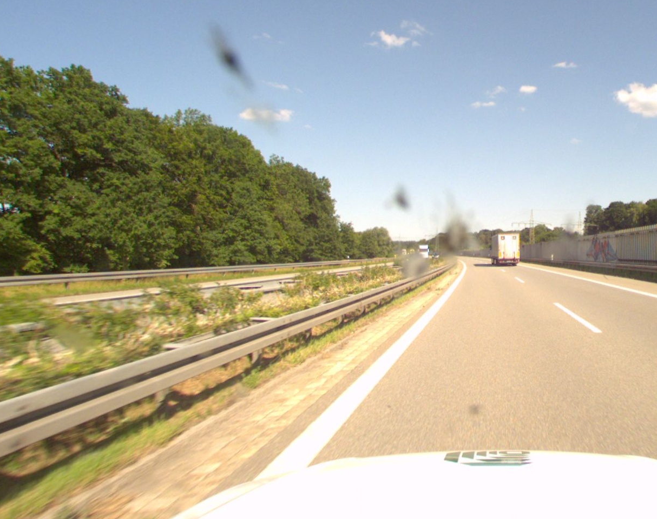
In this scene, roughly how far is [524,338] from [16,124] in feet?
164

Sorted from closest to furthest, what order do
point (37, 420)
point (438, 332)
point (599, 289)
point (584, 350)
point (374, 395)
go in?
1. point (37, 420)
2. point (374, 395)
3. point (584, 350)
4. point (438, 332)
5. point (599, 289)

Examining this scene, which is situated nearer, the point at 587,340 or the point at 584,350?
the point at 584,350

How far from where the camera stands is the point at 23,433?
356 cm

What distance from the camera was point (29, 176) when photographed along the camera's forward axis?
49728 mm

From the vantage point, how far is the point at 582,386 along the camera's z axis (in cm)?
534

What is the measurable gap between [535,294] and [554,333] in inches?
366

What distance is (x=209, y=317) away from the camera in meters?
6.86

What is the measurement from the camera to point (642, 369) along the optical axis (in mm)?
5888

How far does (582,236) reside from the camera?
49.2m

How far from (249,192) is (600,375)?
2756 inches

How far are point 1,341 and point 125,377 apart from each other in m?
1.02

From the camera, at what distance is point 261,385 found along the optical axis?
6.67 meters

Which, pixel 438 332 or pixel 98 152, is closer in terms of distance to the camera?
pixel 438 332

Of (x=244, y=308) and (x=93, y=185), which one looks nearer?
(x=244, y=308)

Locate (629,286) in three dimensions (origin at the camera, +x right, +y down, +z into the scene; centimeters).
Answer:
(1258, 115, 1966)

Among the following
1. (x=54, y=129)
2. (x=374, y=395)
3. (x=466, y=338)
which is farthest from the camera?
(x=54, y=129)

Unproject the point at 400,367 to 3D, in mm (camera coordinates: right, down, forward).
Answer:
(1024, 1451, 7193)

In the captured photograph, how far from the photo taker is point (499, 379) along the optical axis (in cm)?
603

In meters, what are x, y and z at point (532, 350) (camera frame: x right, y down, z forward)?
(3.15, 1.41, 7.65)

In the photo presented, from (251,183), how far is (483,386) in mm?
79675

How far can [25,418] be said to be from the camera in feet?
12.1

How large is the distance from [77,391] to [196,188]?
2664 inches
